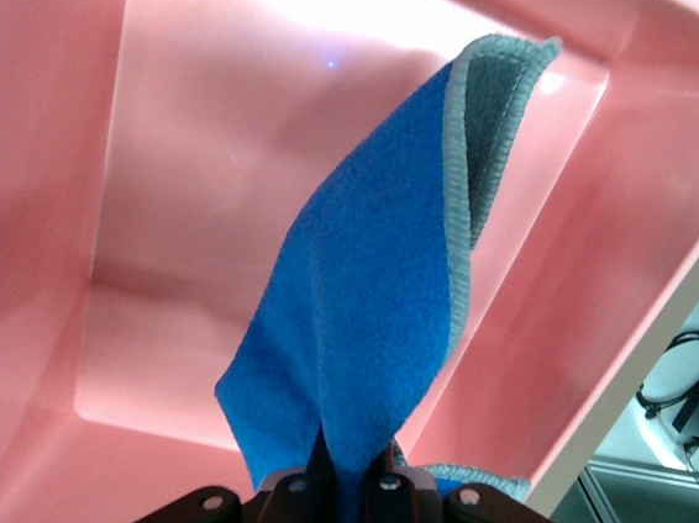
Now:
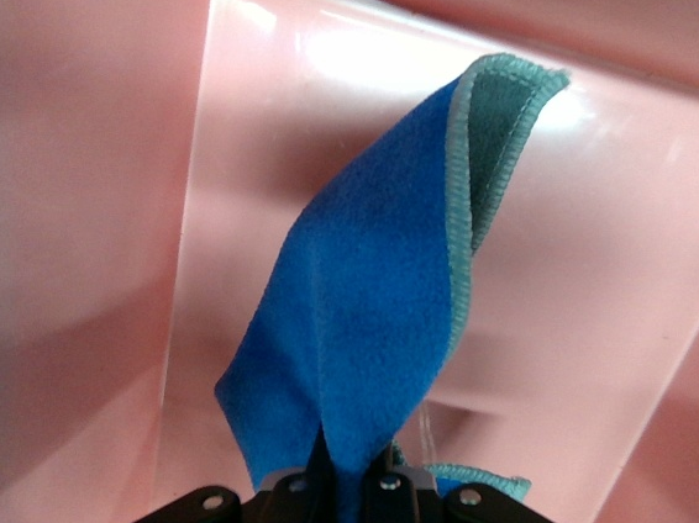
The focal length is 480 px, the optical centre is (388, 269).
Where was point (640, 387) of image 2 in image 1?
[490, 270]
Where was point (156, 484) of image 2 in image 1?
[85, 348]
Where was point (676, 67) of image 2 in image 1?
[519, 12]
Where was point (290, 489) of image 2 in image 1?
on the gripper
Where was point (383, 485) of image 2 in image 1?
on the gripper
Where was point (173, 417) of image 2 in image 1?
[102, 286]
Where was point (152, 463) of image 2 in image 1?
[82, 328]
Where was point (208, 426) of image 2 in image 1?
[134, 295]
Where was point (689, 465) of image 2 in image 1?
[516, 322]
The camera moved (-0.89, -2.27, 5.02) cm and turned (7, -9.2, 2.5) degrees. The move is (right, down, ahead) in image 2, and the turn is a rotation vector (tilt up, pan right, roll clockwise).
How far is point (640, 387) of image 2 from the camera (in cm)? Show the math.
Same point in image 1: (490, 270)
Lens distortion: small
Corrected for the turn = (490, 270) rotated by (-7, 9.2, -2.5) degrees = (577, 324)
Disparity in x = 577 - 640 = -63 px
Pixels from centre = 577 - 388 = 189 px
Depth = (focal length × move right - pixels from centre × move ahead) / disparity = (480 × (-0.89) - 189 × 5.02) / (-63) = (-427.2 - 948.78) / (-63) = -1375.98 / (-63) = 21.8 cm
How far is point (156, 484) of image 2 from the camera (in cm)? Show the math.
Same point in image 1: (85, 348)
Lens distortion: small
Corrected for the turn = (85, 348) rotated by (-7, 9.2, -2.5) degrees = (182, 412)
Disparity in y = 412 - 484 = -72 px
Pixels from centre = 412 - 269 = 143 px
Depth = (focal length × move down - pixels from centre × move ahead) / disparity = (480 × (-2.27) - 143 × 5.02) / (-72) = (-1089.6 - 717.86) / (-72) = -1807.46 / (-72) = 25.1 cm
